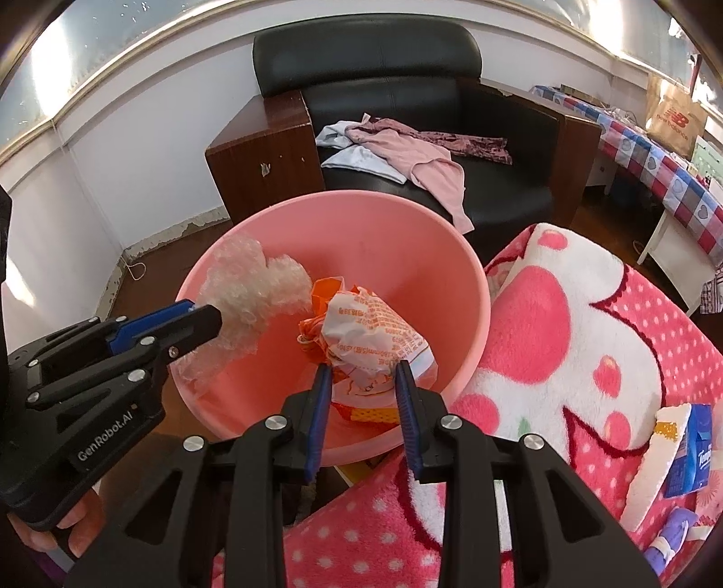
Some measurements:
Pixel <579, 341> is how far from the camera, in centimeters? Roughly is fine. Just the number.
15
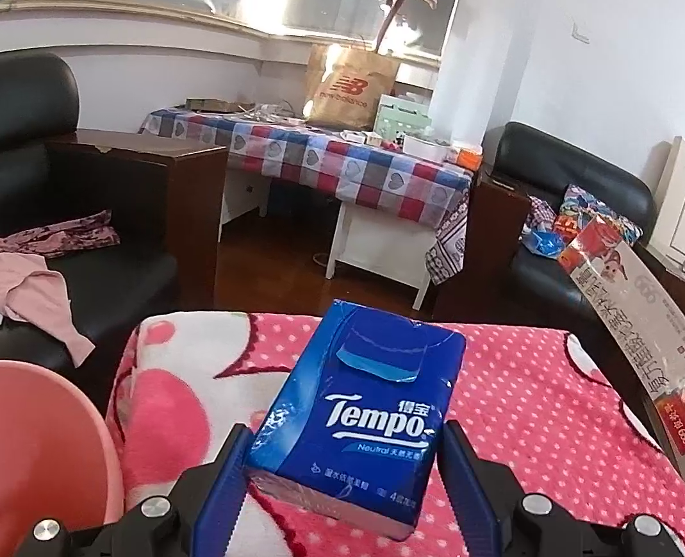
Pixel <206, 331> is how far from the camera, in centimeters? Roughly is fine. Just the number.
33
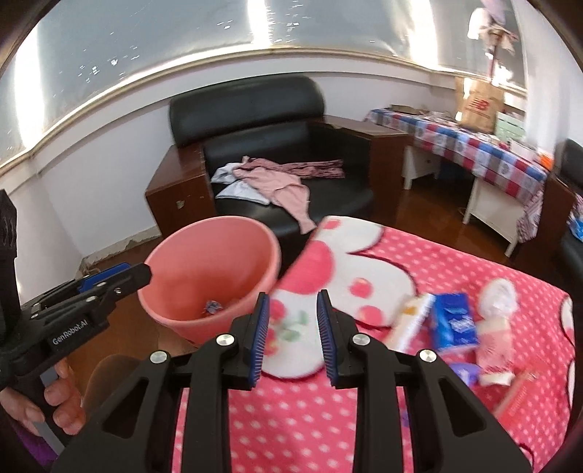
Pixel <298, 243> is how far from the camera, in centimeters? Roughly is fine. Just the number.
71
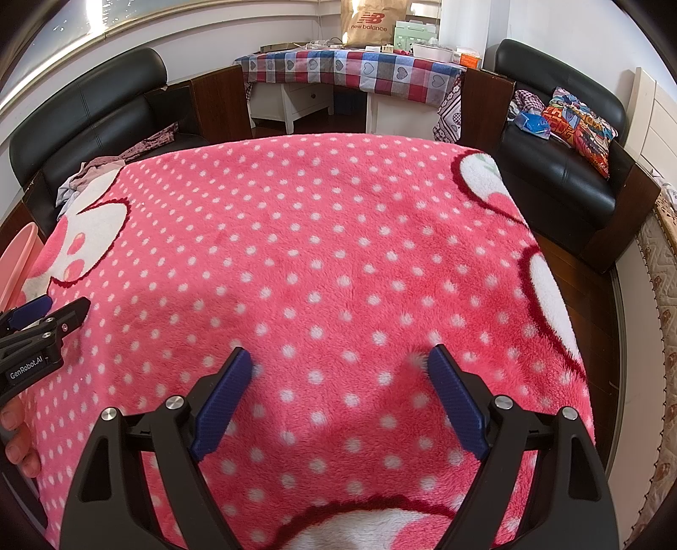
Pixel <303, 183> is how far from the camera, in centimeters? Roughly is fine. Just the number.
19
